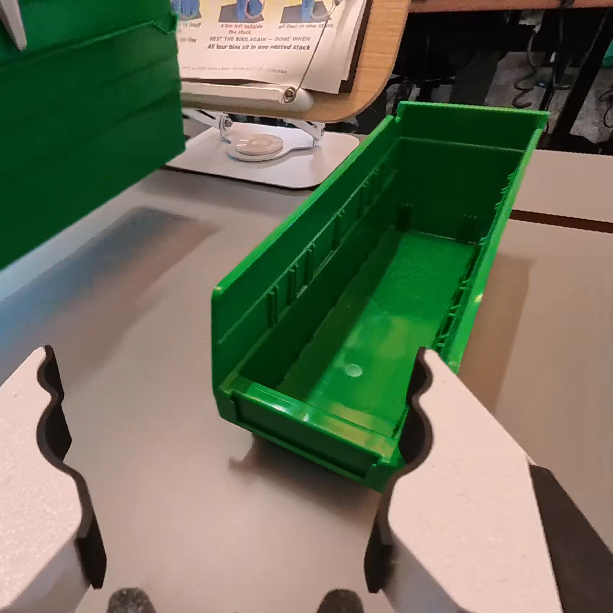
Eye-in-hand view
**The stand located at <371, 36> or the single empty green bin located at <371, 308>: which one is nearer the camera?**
single empty green bin

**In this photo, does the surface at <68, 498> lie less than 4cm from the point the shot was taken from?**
no

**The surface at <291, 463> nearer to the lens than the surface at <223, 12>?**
yes

